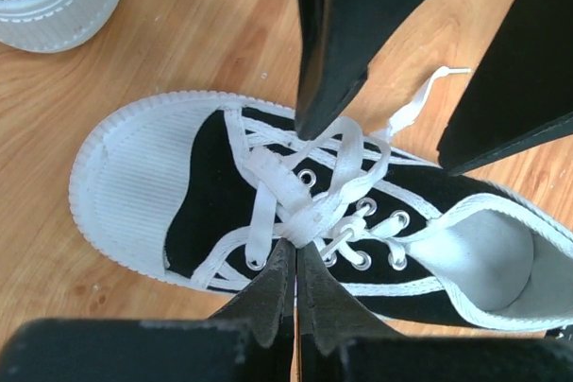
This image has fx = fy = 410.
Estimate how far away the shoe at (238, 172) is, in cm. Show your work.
True size ≈ 20.5 cm
Opposite edges: (77, 155), (534, 206)
Size in the image = √((534 - 77)² + (206 - 155)²) = 460 px
Distance from the camera = focal length · true size / size in the image = 410 · 20.5 / 460 = 18.3 cm
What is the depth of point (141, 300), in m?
0.211
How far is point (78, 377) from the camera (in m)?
0.032
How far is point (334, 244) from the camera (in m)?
0.162
